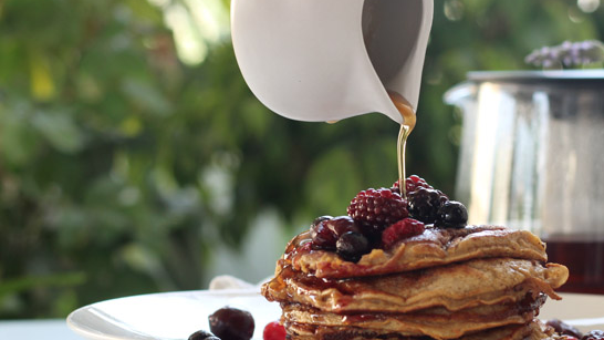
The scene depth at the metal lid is 79 cm.
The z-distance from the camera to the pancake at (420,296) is 58 cm.
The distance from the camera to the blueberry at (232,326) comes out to 65 cm.
